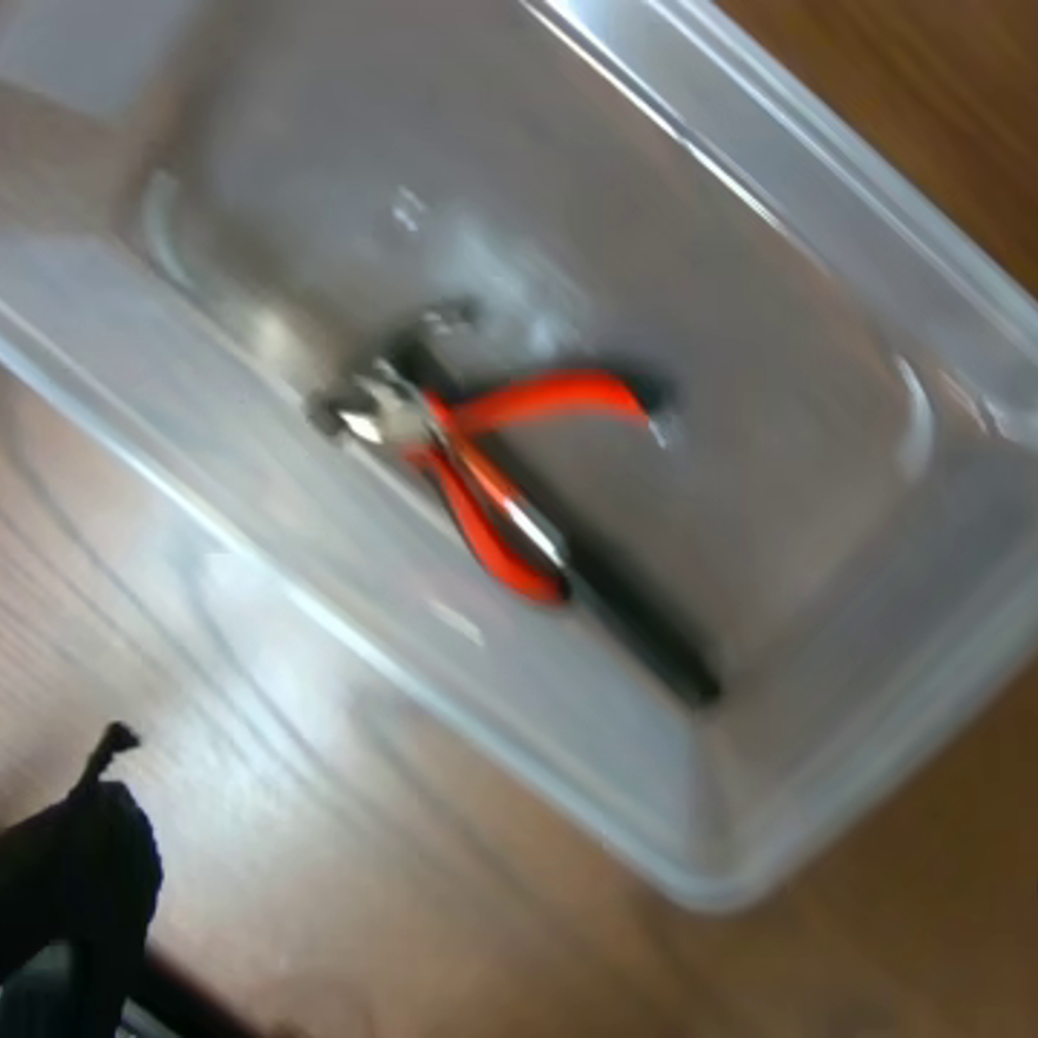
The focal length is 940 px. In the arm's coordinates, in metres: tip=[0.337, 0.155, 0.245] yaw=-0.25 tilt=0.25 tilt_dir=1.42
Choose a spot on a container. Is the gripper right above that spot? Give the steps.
Container: at (177, 185)
Spot straight below the gripper: (614, 484)
Offset right in the image ≈ -0.158 m
Offset up in the image ≈ 0.106 m
Image right, in the arm's axes = (cos(yaw), sin(yaw)) = (cos(-0.25), sin(-0.25)) = (0.969, -0.247)
Image up, in the arm's axes = (-sin(yaw), cos(yaw)) = (0.247, 0.969)
Move = offset right × image right + offset up × image up = -0.158 × (0.969, -0.247) + 0.106 × (0.247, 0.969) = (-0.127, 0.142) m
Target = tip + move = (0.337, 0.155) + (-0.127, 0.142) = (0.210, 0.297) m
Length of the move = √((-0.127)² + 0.142²) = 0.191 m
Lined up (within 0.02 m)? 0.191 ≥ 0.02, so no
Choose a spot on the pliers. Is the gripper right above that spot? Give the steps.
Pliers: at (393, 413)
Spot straight below the gripper: (614, 484)
Offset right in the image ≈ -0.083 m
Offset up in the image ≈ 0.024 m
Image right, in the arm's axes = (cos(yaw), sin(yaw)) = (cos(-0.25), sin(-0.25)) = (0.969, -0.247)
Image up, in the arm's axes = (-sin(yaw), cos(yaw)) = (0.247, 0.969)
Move = offset right × image right + offset up × image up = -0.083 × (0.969, -0.247) + 0.024 × (0.247, 0.969) = (-0.074, 0.044) m
Target = tip + move = (0.337, 0.155) + (-0.074, 0.044) = (0.263, 0.199) m
Length of the move = √((-0.074)² + 0.044²) = 0.086 m
Lined up (within 0.02 m)? 0.086 ≥ 0.02, so no
